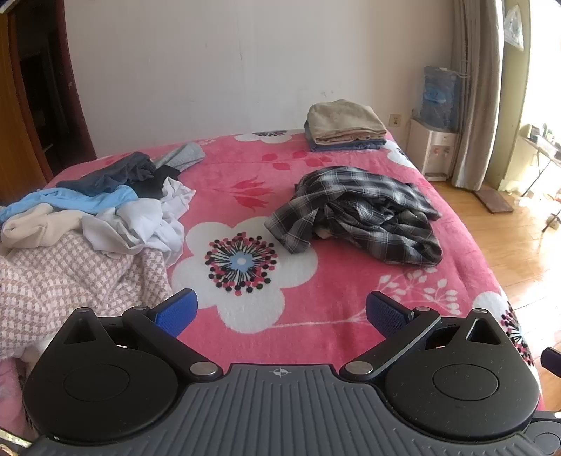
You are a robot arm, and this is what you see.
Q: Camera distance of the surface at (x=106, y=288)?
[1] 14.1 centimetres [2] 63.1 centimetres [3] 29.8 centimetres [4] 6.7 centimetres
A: 3
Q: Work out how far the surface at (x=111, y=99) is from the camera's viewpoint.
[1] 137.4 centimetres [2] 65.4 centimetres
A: 1
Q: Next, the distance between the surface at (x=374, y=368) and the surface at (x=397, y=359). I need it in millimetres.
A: 9 millimetres.
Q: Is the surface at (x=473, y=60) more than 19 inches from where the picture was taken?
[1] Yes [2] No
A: 1
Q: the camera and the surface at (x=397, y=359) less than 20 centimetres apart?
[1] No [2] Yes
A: 2
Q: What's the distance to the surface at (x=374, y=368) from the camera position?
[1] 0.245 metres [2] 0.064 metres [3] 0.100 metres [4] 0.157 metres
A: 2
